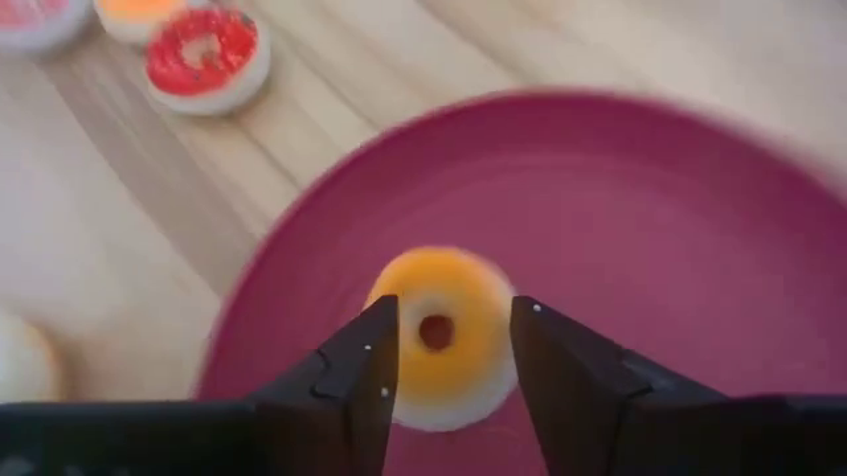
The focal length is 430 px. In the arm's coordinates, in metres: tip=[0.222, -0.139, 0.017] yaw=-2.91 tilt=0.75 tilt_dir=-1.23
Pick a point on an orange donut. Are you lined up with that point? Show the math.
Orange donut: at (437, 332)
Going straight down, the gripper lands at: (463, 324)
Gap right in the picture ≈ -0.008 m
Gap up in the picture ≈ -0.001 m
Picture right, in the arm's axes = (cos(yaw), sin(yaw)) = (cos(-2.91), sin(-2.91)) = (-0.973, -0.230)
Picture up, in the arm's axes = (-sin(yaw), cos(yaw)) = (0.230, -0.973)
Move = gap right × picture right + gap up × picture up = -0.008 × (-0.973, -0.230) + (-0.001) × (0.230, -0.973) = (0.008, 0.003) m
New position = tip + move = (0.222, -0.139) + (0.008, 0.003) = (0.230, -0.136) m
Distance to move = √(0.008² + 0.003²) = 0.009 m
Lined up (within 0.02 m)? 0.009 < 0.02, so yes
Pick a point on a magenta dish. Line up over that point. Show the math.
Magenta dish: at (688, 225)
Going straight down, the gripper lands at: (463, 324)
Gap right in the picture ≈ 0.070 m
Gap up in the picture ≈ 0.030 m
Picture right, in the arm's axes = (cos(yaw), sin(yaw)) = (cos(-2.91), sin(-2.91)) = (-0.973, -0.230)
Picture up, in the arm's axes = (-sin(yaw), cos(yaw)) = (0.230, -0.973)
Move = gap right × picture right + gap up × picture up = 0.070 × (-0.973, -0.230) + 0.030 × (0.230, -0.973) = (-0.061, -0.045) m
New position = tip + move = (0.222, -0.139) + (-0.061, -0.045) = (0.161, -0.184) m
Distance to move = √((-0.061)² + (-0.045)²) = 0.076 m
Lined up to begin with (within 0.02 m)? 0.076 ≥ 0.02, so no
